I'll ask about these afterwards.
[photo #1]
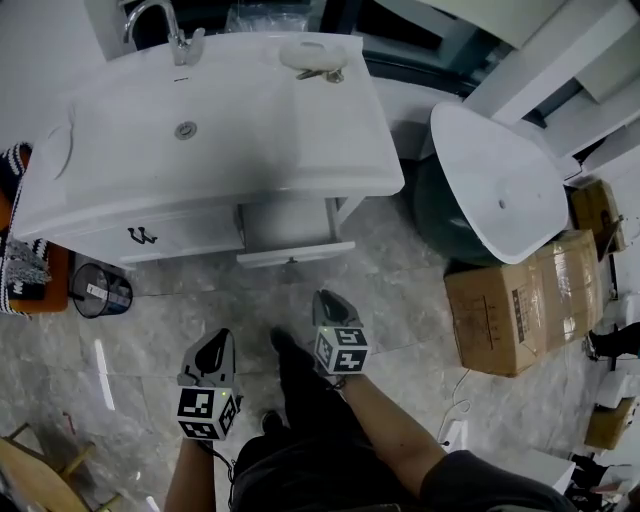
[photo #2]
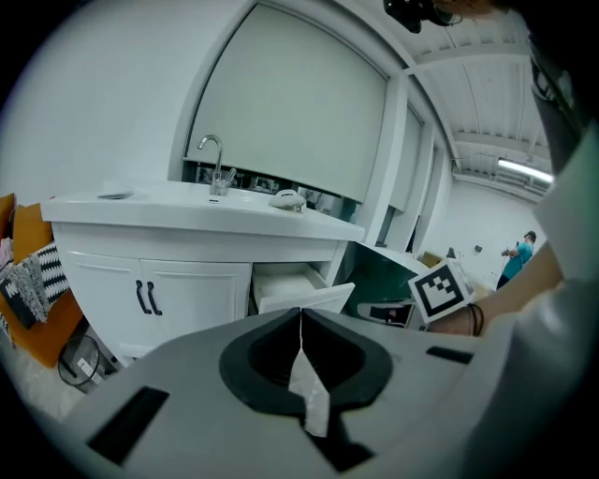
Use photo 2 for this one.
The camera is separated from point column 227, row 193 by 658 mm.
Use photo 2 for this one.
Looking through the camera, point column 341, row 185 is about 1220 mm away.
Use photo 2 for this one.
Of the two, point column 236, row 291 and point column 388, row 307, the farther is point column 236, row 291.
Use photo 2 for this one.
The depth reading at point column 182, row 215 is 233 mm.
